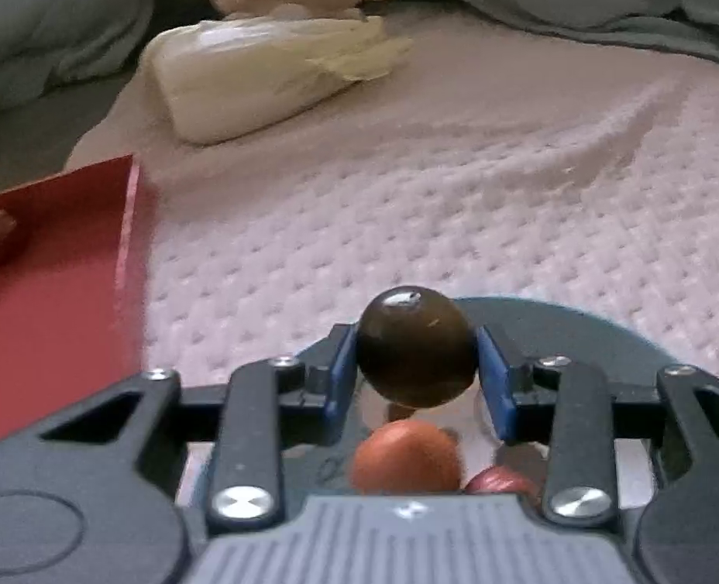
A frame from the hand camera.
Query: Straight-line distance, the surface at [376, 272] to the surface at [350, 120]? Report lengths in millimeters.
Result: Roughly 127 millimeters
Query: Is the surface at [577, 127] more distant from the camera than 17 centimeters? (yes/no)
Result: Yes
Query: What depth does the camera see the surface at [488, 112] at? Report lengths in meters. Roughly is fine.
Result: Roughly 0.38 meters
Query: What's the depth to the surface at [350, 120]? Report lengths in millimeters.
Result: Roughly 365 millimeters
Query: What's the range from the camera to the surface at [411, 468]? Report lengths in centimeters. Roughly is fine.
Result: Roughly 18 centimeters
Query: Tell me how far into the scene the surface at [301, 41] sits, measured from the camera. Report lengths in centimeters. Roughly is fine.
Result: Roughly 37 centimeters
